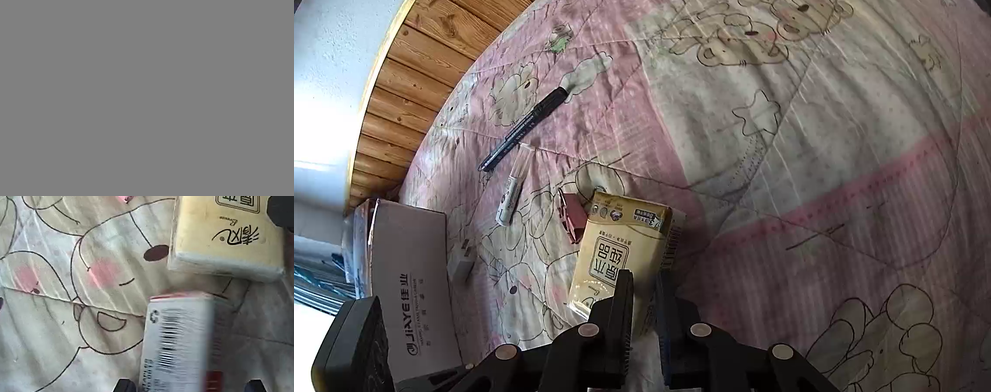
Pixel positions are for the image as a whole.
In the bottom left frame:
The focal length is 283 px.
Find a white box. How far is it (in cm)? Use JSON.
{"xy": [180, 376], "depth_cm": 10.8}
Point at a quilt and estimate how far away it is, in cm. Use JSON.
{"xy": [17, 294], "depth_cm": 11.9}
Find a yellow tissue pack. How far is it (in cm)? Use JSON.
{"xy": [228, 212], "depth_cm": 12.2}
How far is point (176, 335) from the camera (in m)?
0.112
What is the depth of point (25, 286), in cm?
12.1
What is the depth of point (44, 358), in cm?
11.9
